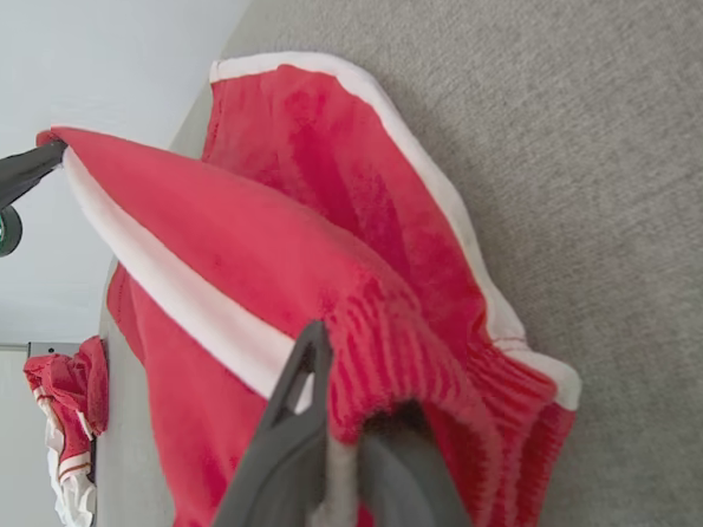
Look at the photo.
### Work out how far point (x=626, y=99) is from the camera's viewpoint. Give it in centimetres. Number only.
12.0

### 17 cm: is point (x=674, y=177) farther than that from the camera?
no

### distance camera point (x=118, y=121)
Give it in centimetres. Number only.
74.3

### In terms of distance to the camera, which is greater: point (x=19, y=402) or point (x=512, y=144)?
point (x=19, y=402)

